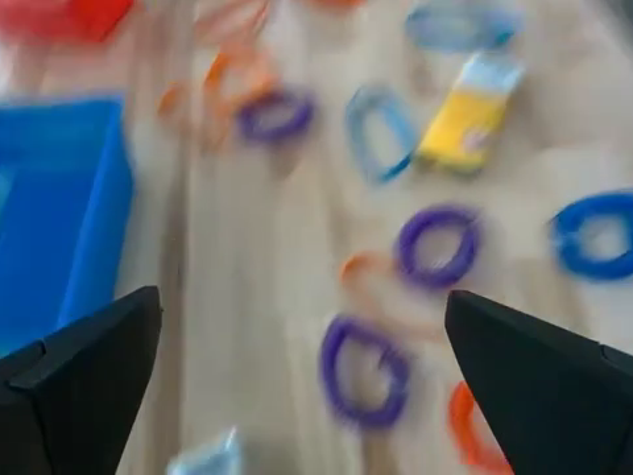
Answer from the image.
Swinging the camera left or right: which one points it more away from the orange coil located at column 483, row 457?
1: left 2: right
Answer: 1
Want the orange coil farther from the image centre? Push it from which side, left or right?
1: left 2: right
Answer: 1
